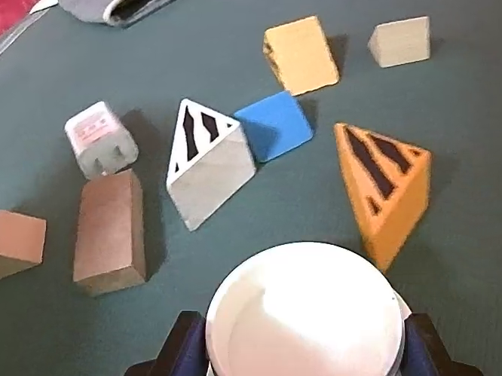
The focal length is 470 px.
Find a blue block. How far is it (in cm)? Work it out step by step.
Position in the image: (277, 128)
Opposite edges: (261, 99), (287, 151)
Span in pixels = √((287 - 261)² + (151 - 99)²) = 58 px
Real span ≈ 2.7 cm
Depth = focal length × real span / span in pixels = 470 × 2.7 / 58 = 21.9 cm
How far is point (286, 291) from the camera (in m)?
0.125
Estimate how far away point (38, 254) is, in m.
0.198
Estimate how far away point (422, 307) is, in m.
0.152
